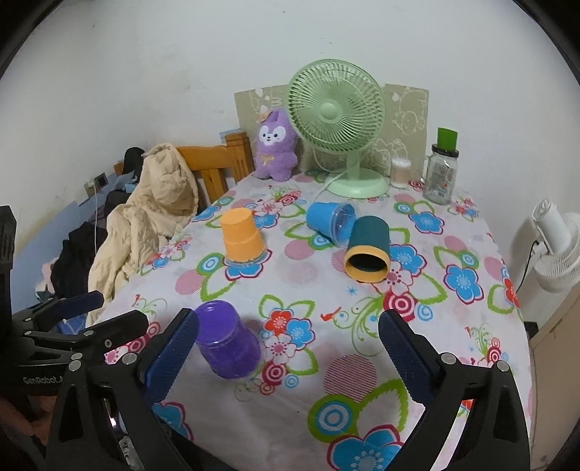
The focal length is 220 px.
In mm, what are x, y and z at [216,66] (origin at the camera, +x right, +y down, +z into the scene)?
(-243, -614, 542)

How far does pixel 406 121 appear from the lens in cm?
48.1

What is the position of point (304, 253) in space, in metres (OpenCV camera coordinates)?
(0.028, 0.009, 0.378)

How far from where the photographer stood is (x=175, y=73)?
58.3 cm

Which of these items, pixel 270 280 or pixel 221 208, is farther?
pixel 221 208

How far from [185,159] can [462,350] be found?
1.00 metres

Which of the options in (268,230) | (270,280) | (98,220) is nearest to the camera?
(270,280)

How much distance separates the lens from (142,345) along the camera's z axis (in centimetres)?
25.7

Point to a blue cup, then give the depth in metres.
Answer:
(330, 221), 0.347 metres

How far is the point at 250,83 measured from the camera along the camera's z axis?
22.16 inches

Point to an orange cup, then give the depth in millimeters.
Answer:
[241, 236], 343 millimeters

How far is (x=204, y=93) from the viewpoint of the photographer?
0.62m

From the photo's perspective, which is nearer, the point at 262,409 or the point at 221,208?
the point at 262,409

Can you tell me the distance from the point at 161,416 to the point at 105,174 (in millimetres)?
1560

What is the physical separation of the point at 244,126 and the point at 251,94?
121 millimetres

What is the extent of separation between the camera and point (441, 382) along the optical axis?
0.05m

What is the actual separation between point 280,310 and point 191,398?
6.59 inches

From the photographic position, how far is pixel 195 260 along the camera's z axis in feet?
1.31

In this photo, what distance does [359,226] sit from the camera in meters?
0.34
